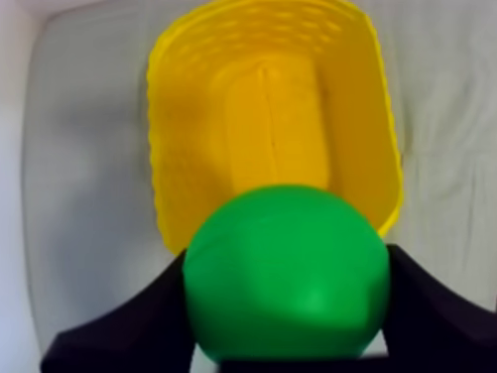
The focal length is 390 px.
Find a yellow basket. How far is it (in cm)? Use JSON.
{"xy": [269, 111], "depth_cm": 39.4}
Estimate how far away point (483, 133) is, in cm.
39.2
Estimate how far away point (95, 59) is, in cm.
40.5
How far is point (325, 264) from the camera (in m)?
0.102
